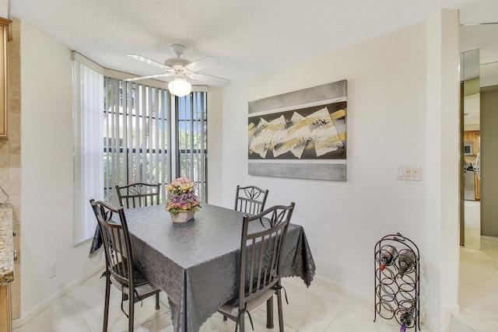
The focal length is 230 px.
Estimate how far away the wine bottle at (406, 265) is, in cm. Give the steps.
Edges: (404, 249), (401, 277)
True size ≈ 22.2 cm
Size in the image = √((404 - 401)² + (277 - 249)²) = 28 px
Distance = focal length × true size / size in the image = 230 × 22.2 / 28 = 182.4 cm
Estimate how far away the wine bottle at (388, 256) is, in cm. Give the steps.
Edges: (386, 245), (383, 270)
True size ≈ 20.7 cm
Size in the image = √((386 - 383)² + (270 - 245)²) = 25 px
Distance = focal length × true size / size in the image = 230 × 20.7 / 25 = 190.4 cm
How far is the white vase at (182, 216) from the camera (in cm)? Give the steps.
Edges: (170, 216), (195, 213)
True size ≈ 20.6 cm
Size in the image = √((195 - 170)² + (216 - 213)²) = 25 px
Distance = focal length × true size / size in the image = 230 × 20.6 / 25 = 189.5 cm
